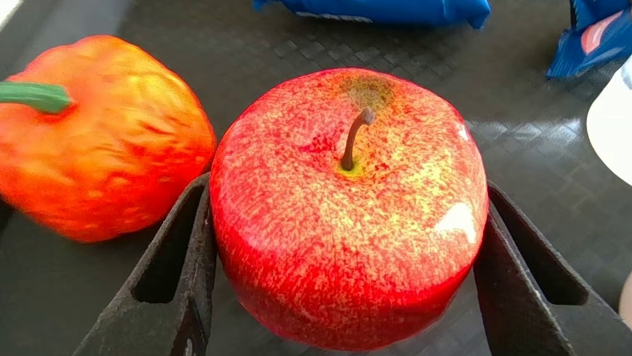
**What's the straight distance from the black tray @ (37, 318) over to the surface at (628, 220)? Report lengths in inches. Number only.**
9.8

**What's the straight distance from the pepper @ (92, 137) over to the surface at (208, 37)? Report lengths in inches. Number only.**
5.1

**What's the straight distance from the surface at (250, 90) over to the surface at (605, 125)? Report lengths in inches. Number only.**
6.7

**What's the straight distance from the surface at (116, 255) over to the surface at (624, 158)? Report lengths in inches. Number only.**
8.9

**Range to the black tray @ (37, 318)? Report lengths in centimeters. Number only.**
16.3

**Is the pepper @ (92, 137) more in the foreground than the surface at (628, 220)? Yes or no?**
yes

